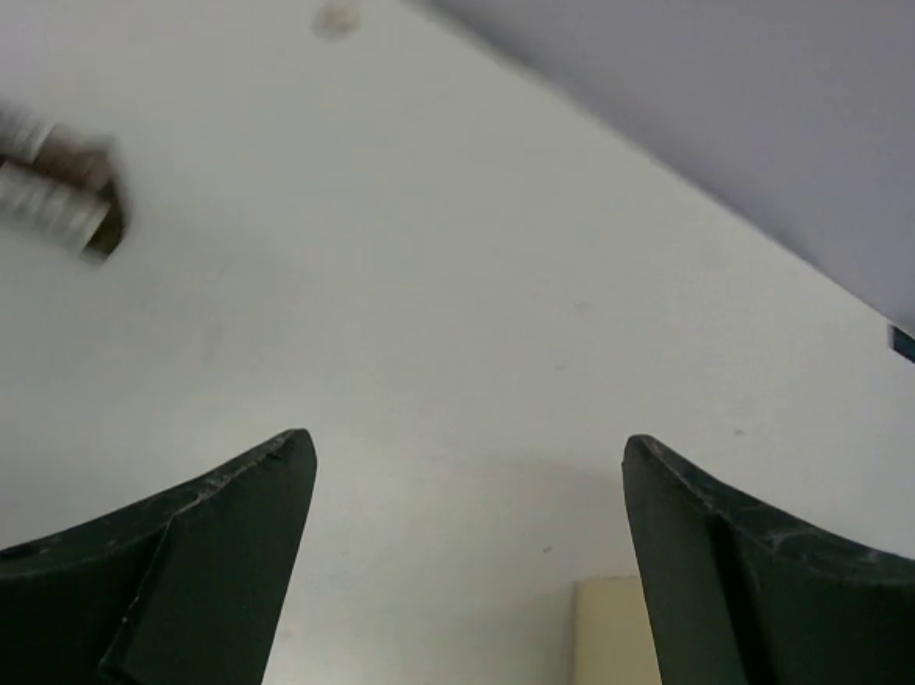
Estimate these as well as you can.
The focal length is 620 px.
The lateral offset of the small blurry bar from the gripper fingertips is 20.9 centimetres to the left.
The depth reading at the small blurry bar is 29.9 centimetres.
